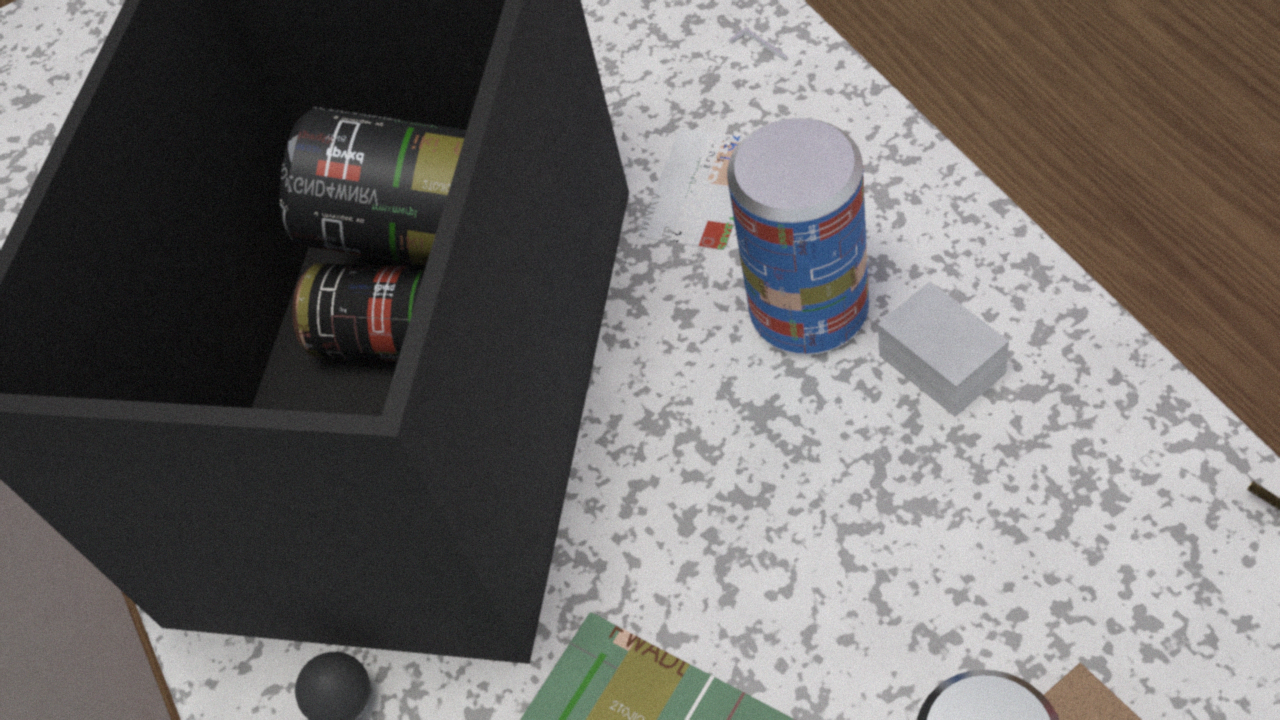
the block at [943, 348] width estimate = 6.2 centimetres.
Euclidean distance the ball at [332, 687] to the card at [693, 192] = 35.7 centimetres.
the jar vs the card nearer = The jar.
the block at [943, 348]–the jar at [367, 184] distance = 30.6 centimetres.
